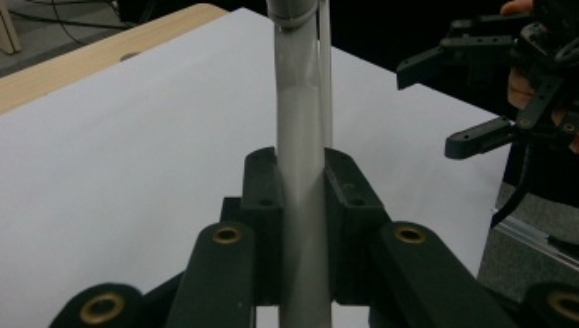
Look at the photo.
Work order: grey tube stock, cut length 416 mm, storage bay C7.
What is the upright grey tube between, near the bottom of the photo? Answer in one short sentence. The grey tube is between the two black jaws of the gripper.
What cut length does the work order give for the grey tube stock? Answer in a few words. 416 mm
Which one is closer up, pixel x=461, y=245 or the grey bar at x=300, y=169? the grey bar at x=300, y=169
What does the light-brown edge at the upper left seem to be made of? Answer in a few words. Wood or wood-effect board
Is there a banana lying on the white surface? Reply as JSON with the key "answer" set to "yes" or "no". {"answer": "no"}
